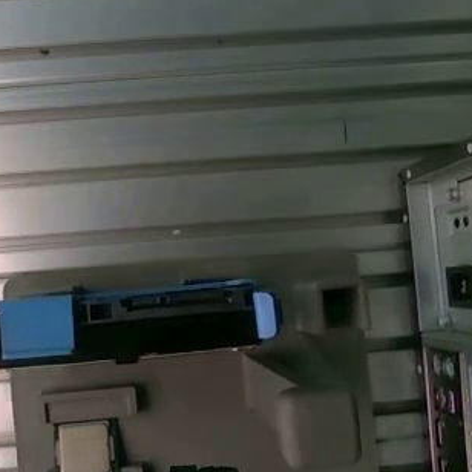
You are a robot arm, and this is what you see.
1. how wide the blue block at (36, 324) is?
roughly 2.6 cm
